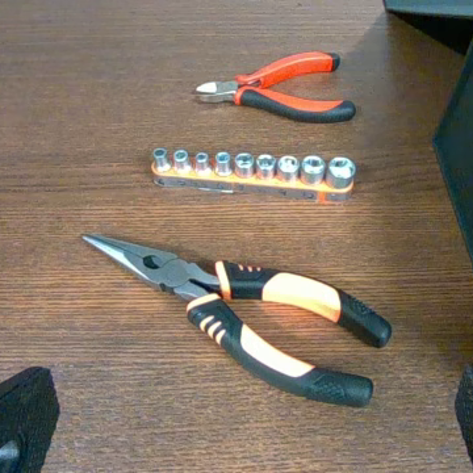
To be in line with the pliers at pixel x=172, y=275, the fingertips should slide 0.044 meters left.
Measured along the approach axis, the fingertips are short of the pliers at pixel x=172, y=275 by 0.115 meters.
